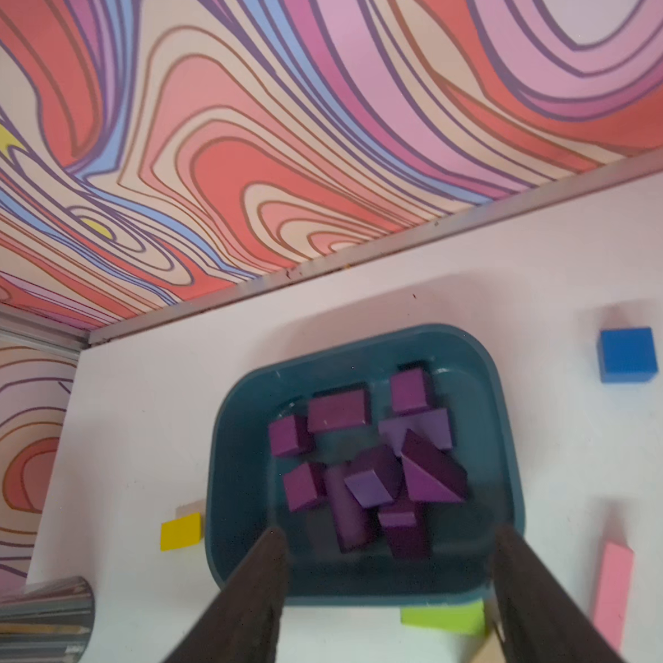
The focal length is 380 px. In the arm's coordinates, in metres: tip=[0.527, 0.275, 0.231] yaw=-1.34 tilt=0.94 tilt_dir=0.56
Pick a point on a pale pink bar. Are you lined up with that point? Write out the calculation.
Pale pink bar: at (616, 566)
Going straight down, the gripper lands at: (505, 523)
Offset right in the image ≈ 0.065 m
Offset up in the image ≈ -0.019 m
Image right, in the arm's axes = (cos(yaw), sin(yaw)) = (cos(-1.34), sin(-1.34)) = (0.229, -0.973)
Image up, in the arm's axes = (-sin(yaw), cos(yaw)) = (0.973, 0.229)
Move = offset right · image right + offset up · image up = 0.065 · (0.229, -0.973) + (-0.019) · (0.973, 0.229) = (-0.004, -0.068) m
Target = tip + move = (0.527, 0.275) + (-0.004, -0.068) = (0.523, 0.207) m
Distance to move = √((-0.004)² + (-0.068)²) = 0.068 m
Lined up (within 0.02 m)? 0.068 ≥ 0.02, so no
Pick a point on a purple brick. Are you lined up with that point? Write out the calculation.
Purple brick: at (373, 475)
Going straight down, the gripper lands at: (505, 523)
Offset right in the image ≈ -0.087 m
Offset up in the image ≈ 0.030 m
Image right, in the arm's axes = (cos(yaw), sin(yaw)) = (cos(-1.34), sin(-1.34)) = (0.229, -0.973)
Image up, in the arm's axes = (-sin(yaw), cos(yaw)) = (0.973, 0.229)
Move = offset right · image right + offset up · image up = -0.087 · (0.229, -0.973) + 0.030 · (0.973, 0.229) = (0.009, 0.092) m
Target = tip + move = (0.527, 0.275) + (0.009, 0.092) = (0.536, 0.367) m
Distance to move = √(0.009² + 0.092²) = 0.092 m
Lined up (within 0.02 m)? 0.092 ≥ 0.02, so no
